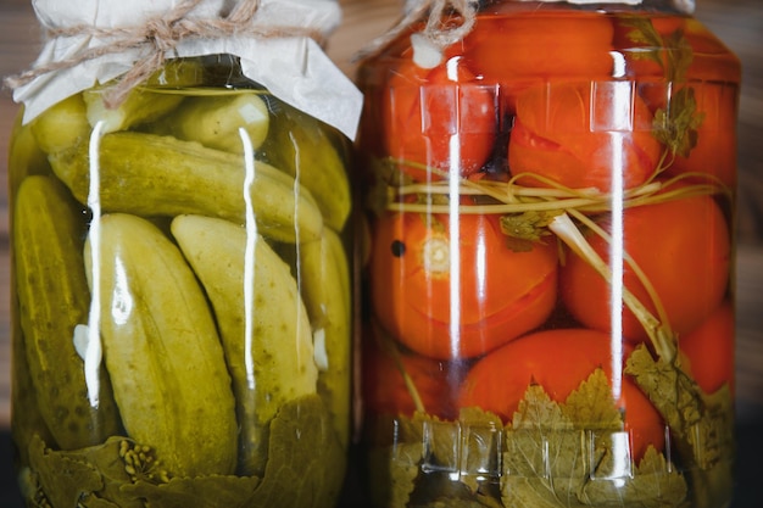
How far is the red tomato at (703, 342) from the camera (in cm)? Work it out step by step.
Edge pixels: (719, 306), (719, 389)
Actual size ≈ 3.3 cm
Size in pixels = 389 - 306 = 83 px
Focal length ≈ 1570 px
Distance from the camera = focal length × actual size / size in pixels = 1570 × 3.3 / 83 = 62.4 cm
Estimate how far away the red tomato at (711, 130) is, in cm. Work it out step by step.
Edge pixels: (729, 83), (729, 188)
Actual size ≈ 4.2 cm
Size in pixels = 188 - 83 = 105 px
Distance from the camera = focal length × actual size / size in pixels = 1570 × 4.2 / 105 = 62.8 cm
